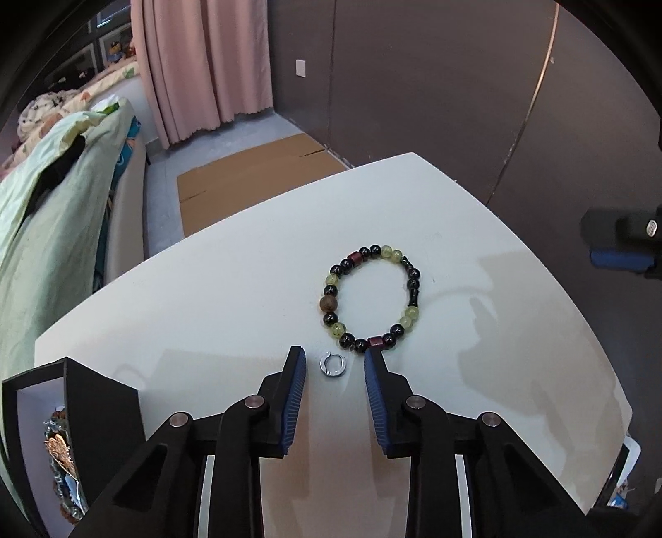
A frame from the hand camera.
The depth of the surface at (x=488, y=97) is 0.351 m.
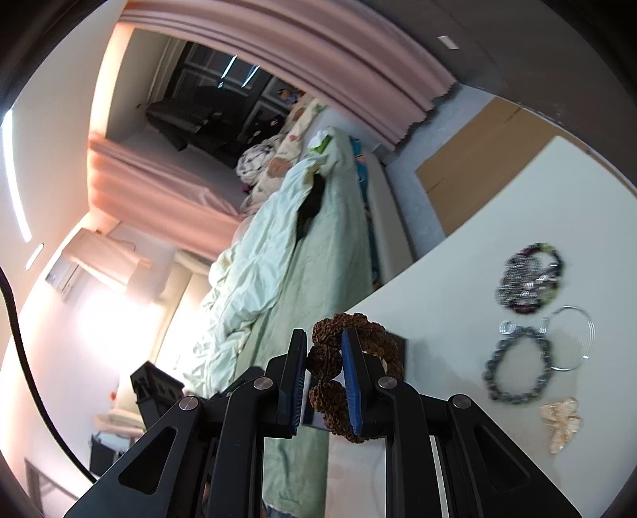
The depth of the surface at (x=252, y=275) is 0.915 m.
